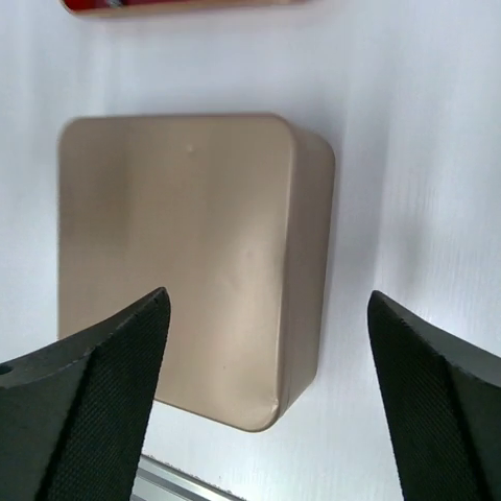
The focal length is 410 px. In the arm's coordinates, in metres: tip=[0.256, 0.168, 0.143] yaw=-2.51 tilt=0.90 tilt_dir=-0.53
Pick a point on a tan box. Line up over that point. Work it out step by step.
Tan box: at (207, 208)
Where the gripper would land: (360, 265)
Error right in the picture ~ -0.071 m
Error up in the picture ~ 0.036 m
Picture right, in the arm's axes = (cos(yaw), sin(yaw)) = (cos(-2.51), sin(-2.51)) = (-0.807, -0.590)
Picture up, in the arm's axes = (-sin(yaw), cos(yaw)) = (0.590, -0.807)
Move = error right * picture right + error up * picture up = -0.071 * (-0.807, -0.590) + 0.036 * (0.590, -0.807) = (0.079, 0.013) m
Target = tip + move = (0.256, 0.168) + (0.079, 0.013) = (0.335, 0.181) m
Length of the move = sqrt(0.079**2 + 0.013**2) = 0.080 m
Lined up before the move (within 0.02 m)? 0.080 >= 0.02, so no
